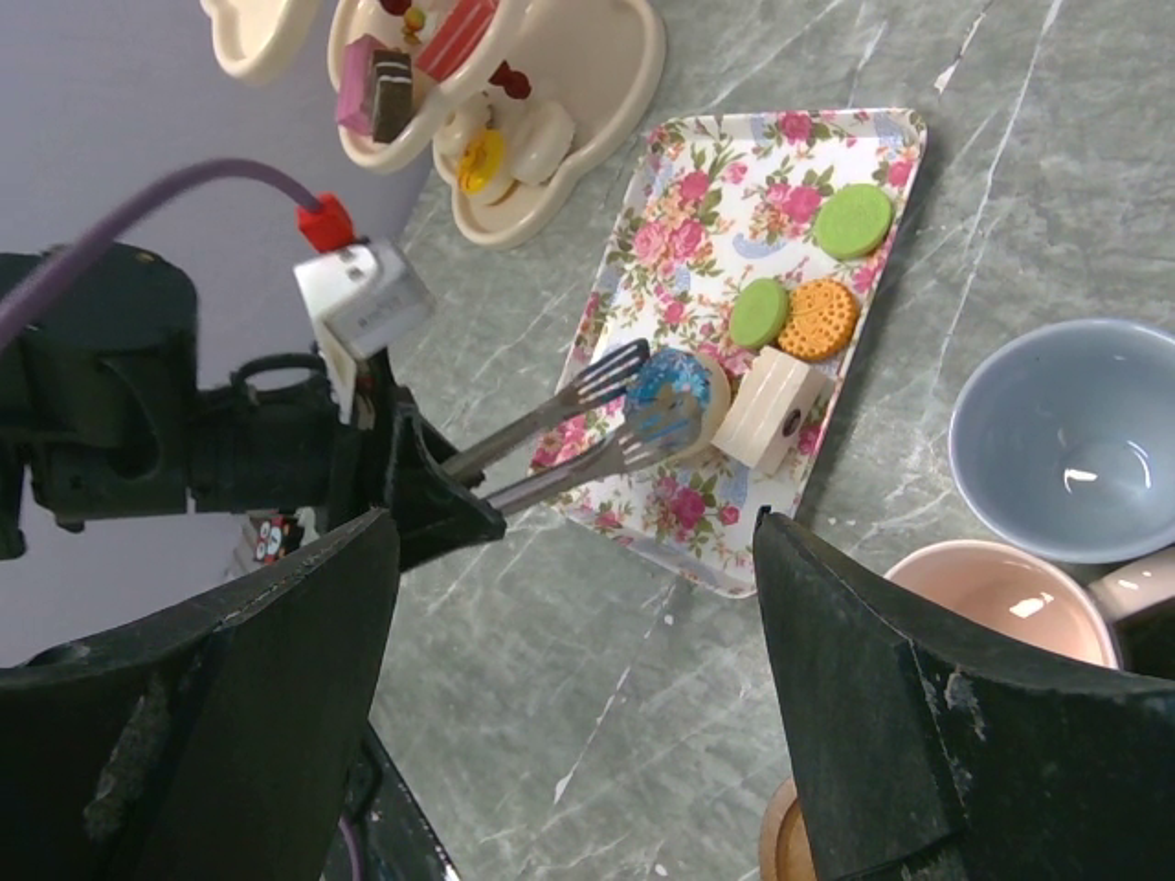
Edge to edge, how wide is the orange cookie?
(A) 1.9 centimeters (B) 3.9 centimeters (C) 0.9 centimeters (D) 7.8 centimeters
B
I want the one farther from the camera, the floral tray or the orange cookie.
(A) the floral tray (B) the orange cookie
A
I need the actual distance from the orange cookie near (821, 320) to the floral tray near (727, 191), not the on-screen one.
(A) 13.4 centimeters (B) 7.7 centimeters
A
